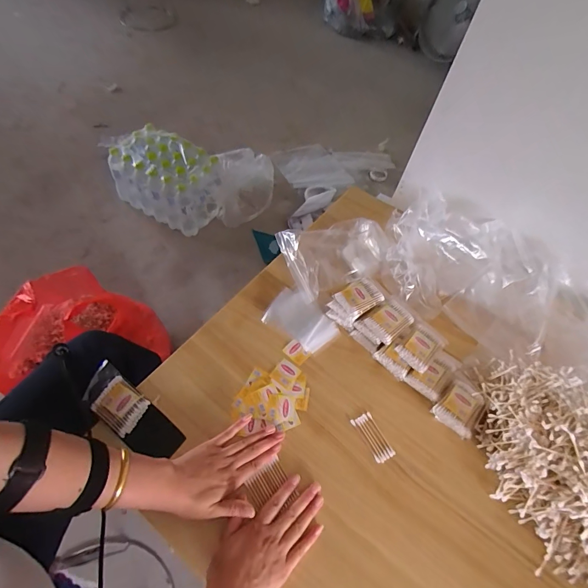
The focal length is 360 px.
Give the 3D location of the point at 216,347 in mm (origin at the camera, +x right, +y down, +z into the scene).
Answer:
(-138, 95, 630)

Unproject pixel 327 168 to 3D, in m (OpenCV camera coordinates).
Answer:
(0.163, -0.605, 1.716)

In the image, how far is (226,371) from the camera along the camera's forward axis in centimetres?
60.6

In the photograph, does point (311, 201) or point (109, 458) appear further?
point (311, 201)

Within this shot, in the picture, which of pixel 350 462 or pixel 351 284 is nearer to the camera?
pixel 350 462

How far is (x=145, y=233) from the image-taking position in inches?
55.85

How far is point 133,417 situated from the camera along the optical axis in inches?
21.37

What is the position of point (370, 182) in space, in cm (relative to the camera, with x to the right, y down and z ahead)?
(37.6, -54.6, 175.0)

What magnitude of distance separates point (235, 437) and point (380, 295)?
1.147 feet

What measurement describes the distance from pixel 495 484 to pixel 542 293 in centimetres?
34.5

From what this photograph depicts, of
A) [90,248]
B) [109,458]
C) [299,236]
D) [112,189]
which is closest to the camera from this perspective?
[109,458]

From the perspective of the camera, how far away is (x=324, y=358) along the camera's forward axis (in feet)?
2.08

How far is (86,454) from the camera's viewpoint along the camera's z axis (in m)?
0.39

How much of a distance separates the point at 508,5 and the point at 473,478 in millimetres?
710

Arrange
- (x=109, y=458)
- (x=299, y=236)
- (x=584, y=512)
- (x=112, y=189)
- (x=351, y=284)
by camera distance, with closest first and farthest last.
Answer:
(x=109, y=458), (x=584, y=512), (x=351, y=284), (x=299, y=236), (x=112, y=189)

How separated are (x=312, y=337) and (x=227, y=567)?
34.6 cm

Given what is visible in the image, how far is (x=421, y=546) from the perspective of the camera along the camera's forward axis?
48.8 cm

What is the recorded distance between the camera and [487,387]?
0.59 meters

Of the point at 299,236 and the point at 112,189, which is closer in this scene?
the point at 299,236

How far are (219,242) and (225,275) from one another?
152 millimetres

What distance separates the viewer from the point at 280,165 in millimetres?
1754

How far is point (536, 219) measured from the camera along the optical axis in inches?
28.10

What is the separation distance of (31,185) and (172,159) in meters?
0.66
